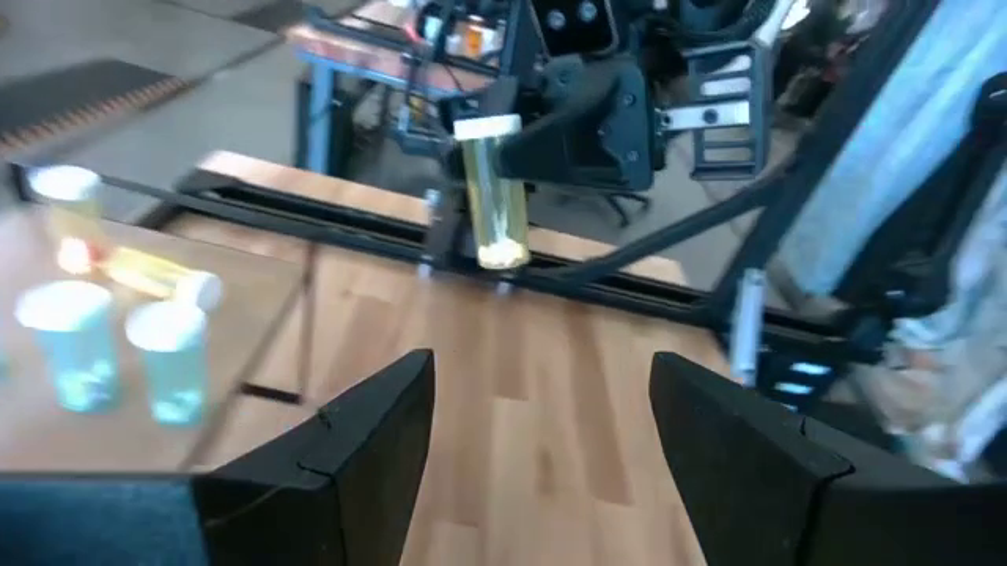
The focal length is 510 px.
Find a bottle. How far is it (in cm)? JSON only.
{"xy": [137, 269], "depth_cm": 32.7}
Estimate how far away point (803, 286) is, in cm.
300.4
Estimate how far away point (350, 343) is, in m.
0.529
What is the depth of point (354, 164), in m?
2.323
